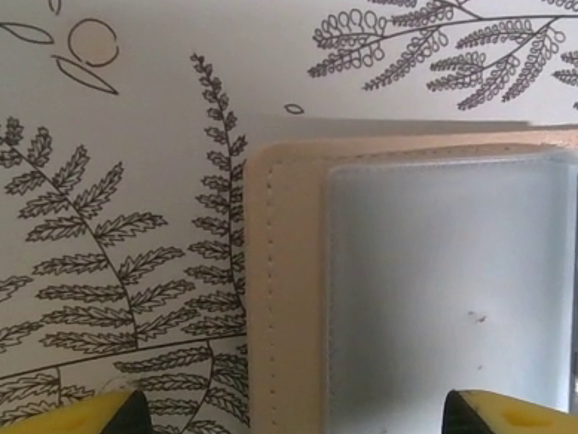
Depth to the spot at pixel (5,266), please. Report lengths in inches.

3.6 in

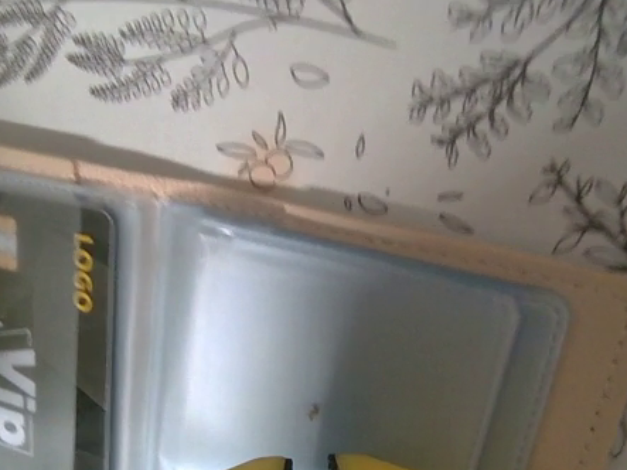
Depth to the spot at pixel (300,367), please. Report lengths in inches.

3.8 in

